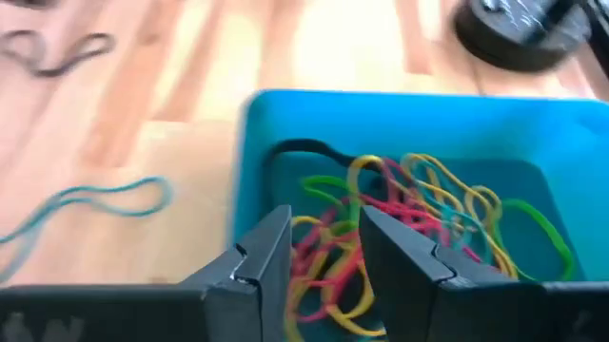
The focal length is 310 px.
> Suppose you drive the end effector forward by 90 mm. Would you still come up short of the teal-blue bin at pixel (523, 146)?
yes
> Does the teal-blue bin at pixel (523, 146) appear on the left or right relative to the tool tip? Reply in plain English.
In this image, the teal-blue bin at pixel (523, 146) sits on the gripper's right.
